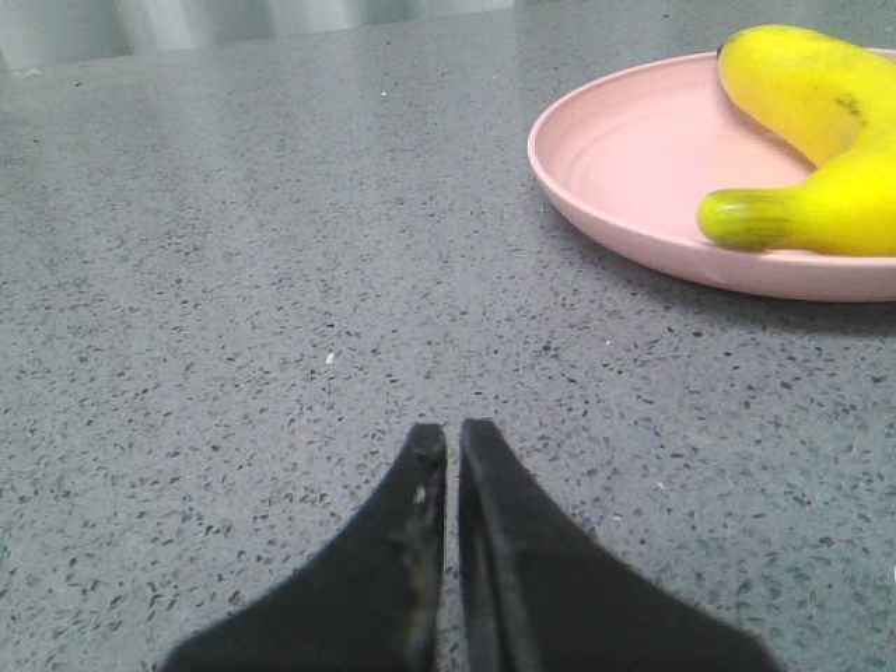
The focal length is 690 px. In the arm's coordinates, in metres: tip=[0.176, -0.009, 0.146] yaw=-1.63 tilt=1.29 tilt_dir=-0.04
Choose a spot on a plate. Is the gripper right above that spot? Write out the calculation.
Plate: at (630, 168)
Spot straight below the gripper: (457, 636)
Error right in the image ≈ 0.079 m
Error up in the image ≈ 0.207 m
Image right, in the arm's axes = (cos(yaw), sin(yaw)) = (cos(-1.63), sin(-1.63)) = (-0.059, -0.998)
Image up, in the arm's axes = (-sin(yaw), cos(yaw)) = (0.998, -0.059)
Move = error right × image right + error up × image up = 0.079 × (-0.059, -0.998) + 0.207 × (0.998, -0.059) = (0.202, -0.091) m
Target = tip + move = (0.176, -0.009) + (0.202, -0.091) = (0.378, -0.100) m
Length of the move = √(0.202² + (-0.091)²) = 0.222 m
Lined up (within 0.02 m)? 0.222 ≥ 0.02, so no
